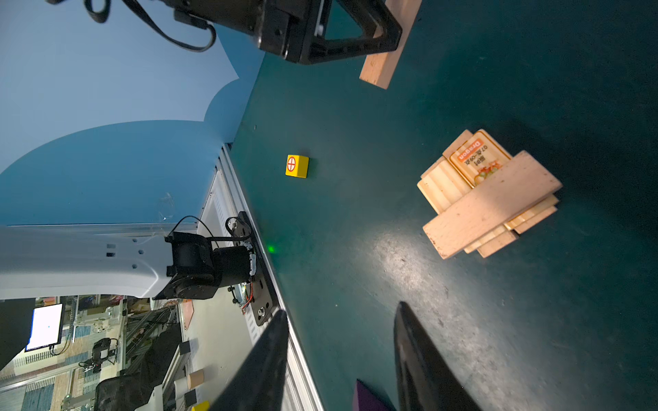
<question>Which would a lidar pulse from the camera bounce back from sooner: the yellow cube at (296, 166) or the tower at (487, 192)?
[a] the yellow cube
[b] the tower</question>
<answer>[b] the tower</answer>
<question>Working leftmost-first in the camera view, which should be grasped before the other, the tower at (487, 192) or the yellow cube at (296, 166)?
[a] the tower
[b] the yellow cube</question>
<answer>[b] the yellow cube</answer>
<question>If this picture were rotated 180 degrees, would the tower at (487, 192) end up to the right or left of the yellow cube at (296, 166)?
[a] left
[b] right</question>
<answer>[a] left</answer>
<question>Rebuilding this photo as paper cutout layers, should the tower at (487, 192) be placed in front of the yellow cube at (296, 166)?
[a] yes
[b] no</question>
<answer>[a] yes</answer>
